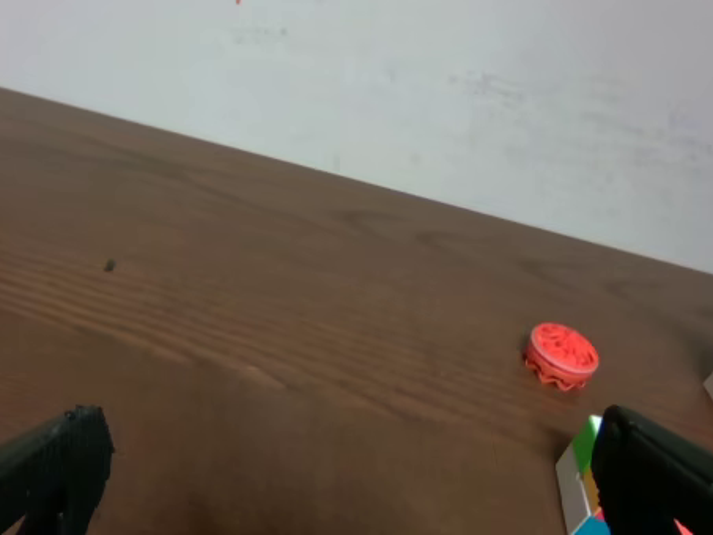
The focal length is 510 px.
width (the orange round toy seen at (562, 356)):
0.050 meters
